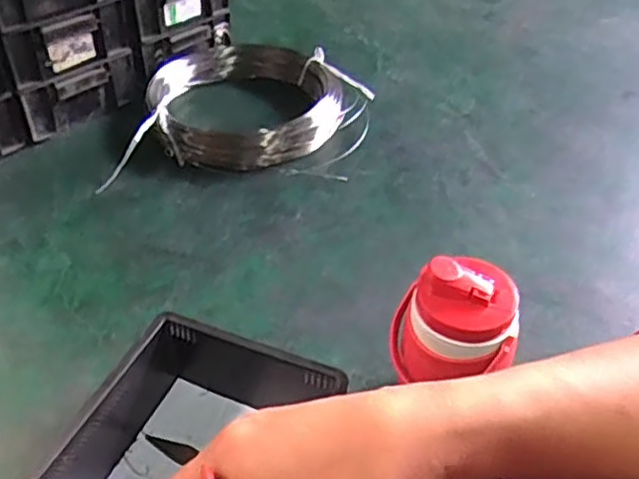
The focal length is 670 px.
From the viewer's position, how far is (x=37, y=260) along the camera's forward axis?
1.037 metres

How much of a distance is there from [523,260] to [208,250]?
50.6 centimetres

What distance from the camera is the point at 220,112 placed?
1428 millimetres

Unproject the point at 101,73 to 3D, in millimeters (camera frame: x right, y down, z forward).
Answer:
(-428, -325, 1307)

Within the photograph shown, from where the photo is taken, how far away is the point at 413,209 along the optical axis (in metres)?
1.174

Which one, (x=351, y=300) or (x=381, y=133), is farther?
(x=381, y=133)

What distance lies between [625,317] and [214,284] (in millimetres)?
629

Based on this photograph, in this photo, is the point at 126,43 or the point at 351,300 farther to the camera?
the point at 126,43

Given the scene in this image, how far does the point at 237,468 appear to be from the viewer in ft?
0.787

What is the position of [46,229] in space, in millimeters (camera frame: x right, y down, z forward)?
(-442, -16, 1079)

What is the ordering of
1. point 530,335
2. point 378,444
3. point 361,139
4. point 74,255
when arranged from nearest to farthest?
point 378,444 → point 530,335 → point 74,255 → point 361,139

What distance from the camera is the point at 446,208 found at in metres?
1.175

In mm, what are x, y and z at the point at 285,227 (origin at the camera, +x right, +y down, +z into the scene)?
(-57, -20, 1128)

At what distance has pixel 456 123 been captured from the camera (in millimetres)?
1385

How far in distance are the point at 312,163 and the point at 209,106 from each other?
12.70 inches

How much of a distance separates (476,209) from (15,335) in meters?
0.764

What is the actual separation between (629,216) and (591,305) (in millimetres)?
228

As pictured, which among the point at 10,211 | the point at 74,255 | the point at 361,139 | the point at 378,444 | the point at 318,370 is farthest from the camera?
the point at 361,139

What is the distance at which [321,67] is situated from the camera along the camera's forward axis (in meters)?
1.397

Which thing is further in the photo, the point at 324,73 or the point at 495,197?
the point at 324,73

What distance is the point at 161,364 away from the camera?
0.856 meters

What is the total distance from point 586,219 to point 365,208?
375mm

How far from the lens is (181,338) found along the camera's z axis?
80.1 centimetres
